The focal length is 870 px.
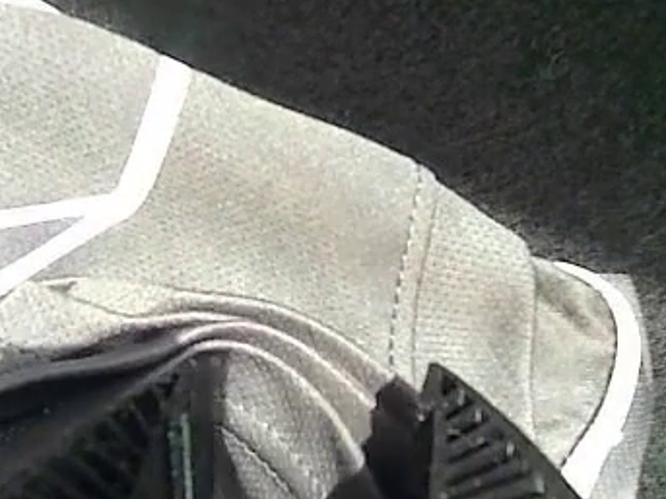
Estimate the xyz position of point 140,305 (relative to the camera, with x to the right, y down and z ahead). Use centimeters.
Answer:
(-3.2, 0.9, 14.3)

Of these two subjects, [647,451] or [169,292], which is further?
[647,451]

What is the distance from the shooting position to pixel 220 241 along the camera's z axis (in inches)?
5.64

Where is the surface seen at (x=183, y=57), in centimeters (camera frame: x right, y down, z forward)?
(-2.6, -3.4, 15.4)

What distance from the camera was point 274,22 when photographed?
154 millimetres

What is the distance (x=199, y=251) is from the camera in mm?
143

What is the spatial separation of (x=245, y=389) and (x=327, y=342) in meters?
0.015

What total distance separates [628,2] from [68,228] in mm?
107

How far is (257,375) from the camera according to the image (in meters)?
0.143

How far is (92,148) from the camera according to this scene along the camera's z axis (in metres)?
0.141

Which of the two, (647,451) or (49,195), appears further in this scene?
(647,451)

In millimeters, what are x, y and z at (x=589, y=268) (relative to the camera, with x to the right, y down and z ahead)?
(49, 4, 172)

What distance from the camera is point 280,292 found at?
144 mm

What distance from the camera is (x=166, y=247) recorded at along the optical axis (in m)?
0.143

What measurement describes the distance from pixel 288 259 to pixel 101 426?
0.045 metres

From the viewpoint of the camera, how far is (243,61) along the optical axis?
0.508 feet

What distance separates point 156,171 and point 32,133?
2.1cm

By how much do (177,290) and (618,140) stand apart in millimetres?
87

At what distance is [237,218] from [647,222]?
0.265 feet

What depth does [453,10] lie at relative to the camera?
0.521 ft
